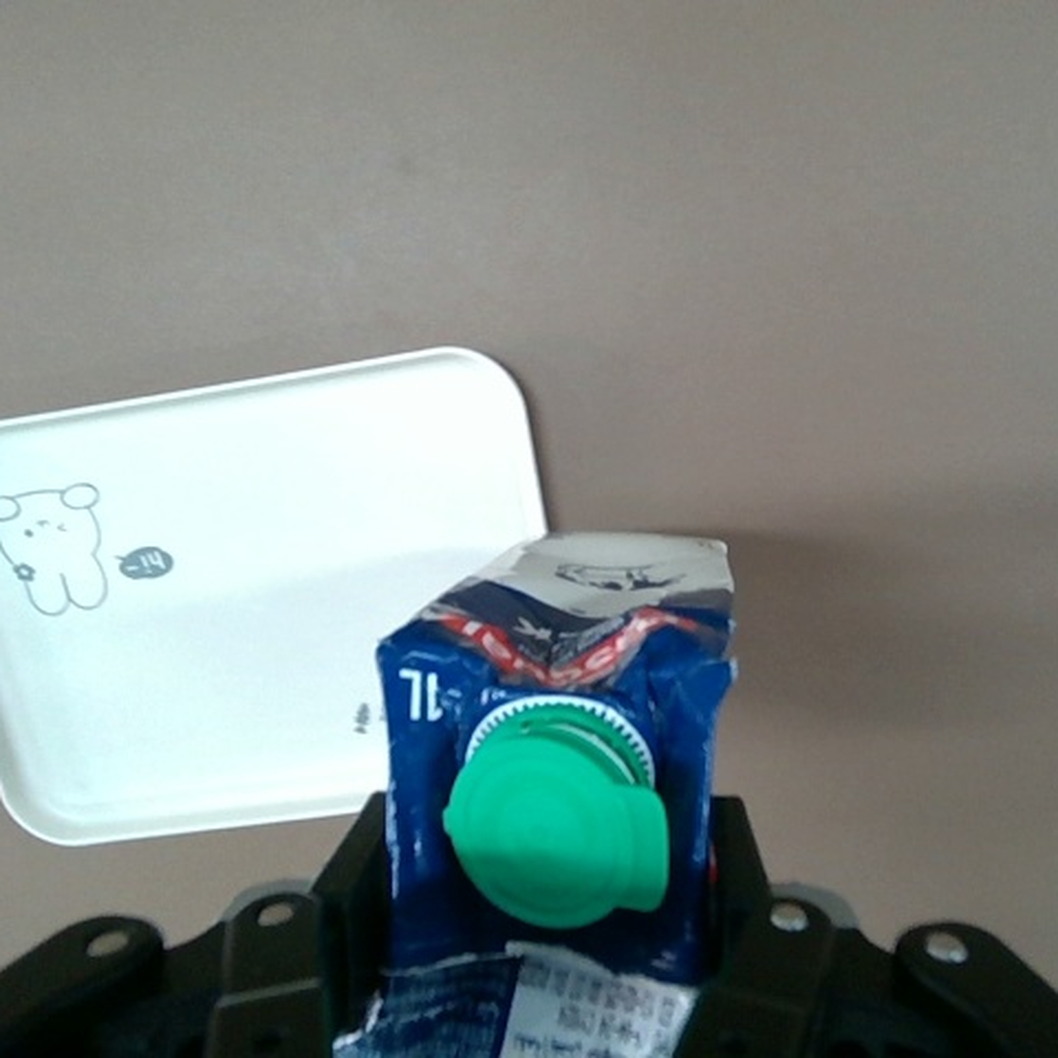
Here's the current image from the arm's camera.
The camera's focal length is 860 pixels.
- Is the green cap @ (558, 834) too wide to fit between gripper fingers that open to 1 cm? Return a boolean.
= True
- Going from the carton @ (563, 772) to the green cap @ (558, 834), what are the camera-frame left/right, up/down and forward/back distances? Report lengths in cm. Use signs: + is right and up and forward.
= (-0.1, -0.9, +0.1)
